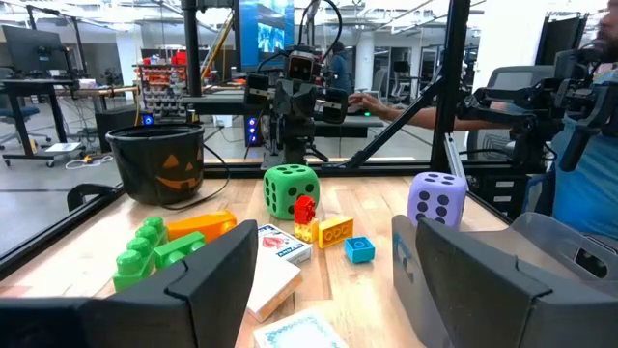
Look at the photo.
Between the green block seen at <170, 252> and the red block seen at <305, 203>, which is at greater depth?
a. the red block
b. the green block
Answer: a
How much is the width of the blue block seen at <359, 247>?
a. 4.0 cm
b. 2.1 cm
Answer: a
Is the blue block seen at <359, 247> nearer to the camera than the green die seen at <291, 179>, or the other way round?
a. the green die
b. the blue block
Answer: b
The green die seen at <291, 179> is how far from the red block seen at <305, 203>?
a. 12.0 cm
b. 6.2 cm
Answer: b
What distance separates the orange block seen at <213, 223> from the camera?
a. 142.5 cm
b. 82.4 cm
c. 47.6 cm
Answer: c
